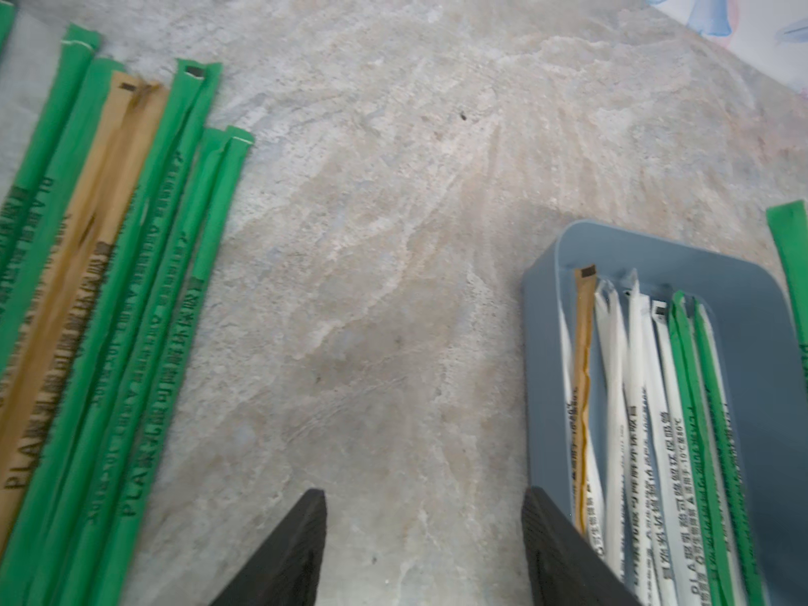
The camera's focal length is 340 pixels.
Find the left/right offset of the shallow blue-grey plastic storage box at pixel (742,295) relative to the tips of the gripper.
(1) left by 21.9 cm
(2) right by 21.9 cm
(2) right by 21.9 cm
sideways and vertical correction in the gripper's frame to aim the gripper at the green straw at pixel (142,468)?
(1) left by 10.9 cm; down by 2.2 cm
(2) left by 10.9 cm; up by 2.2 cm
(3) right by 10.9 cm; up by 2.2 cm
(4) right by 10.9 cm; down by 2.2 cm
(1) left by 10.9 cm; down by 2.2 cm
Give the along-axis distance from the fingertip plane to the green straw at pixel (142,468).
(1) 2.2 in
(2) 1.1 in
(2) 1.1 in
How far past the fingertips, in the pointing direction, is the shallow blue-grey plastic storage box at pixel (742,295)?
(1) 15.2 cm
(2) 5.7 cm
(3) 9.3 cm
(1) 15.2 cm
